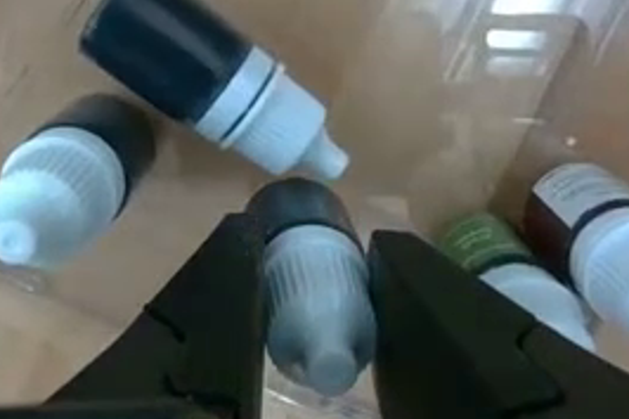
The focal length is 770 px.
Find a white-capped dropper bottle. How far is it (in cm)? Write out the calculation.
Position in the image: (166, 46)
Endpoints: (191, 127), (252, 45)
Span in pixels = √((252 - 191)² + (127 - 45)²) = 102 px
True span ≈ 1.6 cm
Distance from the camera = focal length × true span / span in pixels = 770 × 1.6 / 102 = 12.1 cm
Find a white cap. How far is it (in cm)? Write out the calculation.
Position in the image: (55, 195)
Endpoints: (8, 156), (90, 238)
Span in pixels = √((90 - 8)² + (238 - 156)²) = 116 px
True span ≈ 1.7 cm
Distance from the camera = focal length × true span / span in pixels = 770 × 1.7 / 116 = 11.3 cm
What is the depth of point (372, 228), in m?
0.147
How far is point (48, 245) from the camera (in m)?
0.103
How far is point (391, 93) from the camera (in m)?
0.141
